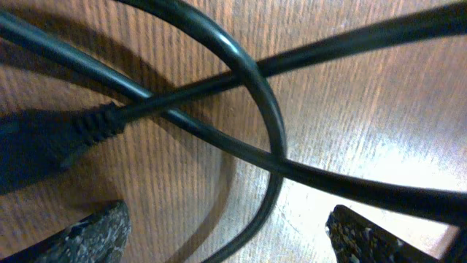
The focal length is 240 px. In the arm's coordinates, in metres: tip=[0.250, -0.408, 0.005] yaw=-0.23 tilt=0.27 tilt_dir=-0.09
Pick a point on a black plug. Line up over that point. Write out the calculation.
Black plug: pixel (46, 137)
Where the gripper would land: (225, 197)
Error right in the picture ≈ -0.056 m
Error up in the picture ≈ 0.039 m
Picture right, in the arm's axes = (cos(yaw), sin(yaw)) = (cos(-0.23), sin(-0.23)) = (0.974, -0.228)
Picture up, in the arm's axes = (-sin(yaw), cos(yaw)) = (0.228, 0.974)
Move = error right × picture right + error up × picture up = -0.056 × (0.974, -0.228) + 0.039 × (0.228, 0.974) = (-0.046, 0.051) m
Goal = tip + move = (0.250, -0.408) + (-0.046, 0.051) = (0.204, -0.357) m
Length of the move = √((-0.046)² + 0.051²) = 0.069 m
Lined up before the move (within 0.02 m)? 0.069 ≥ 0.02, so no
